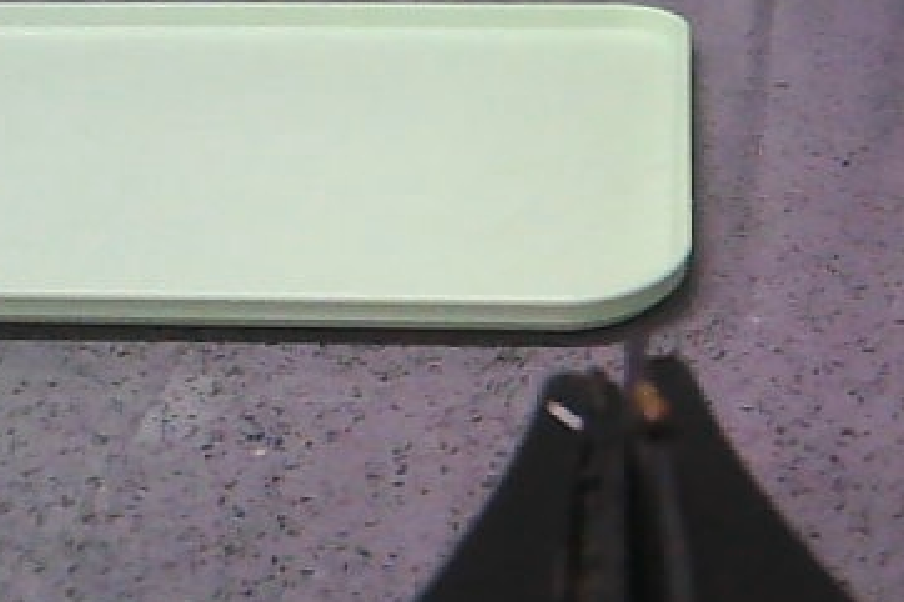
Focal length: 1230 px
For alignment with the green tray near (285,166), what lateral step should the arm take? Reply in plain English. The lateral move that lines the hand up with the green tray near (285,166) is 4.4 inches to the left.
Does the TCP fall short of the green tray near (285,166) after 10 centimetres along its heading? Yes.
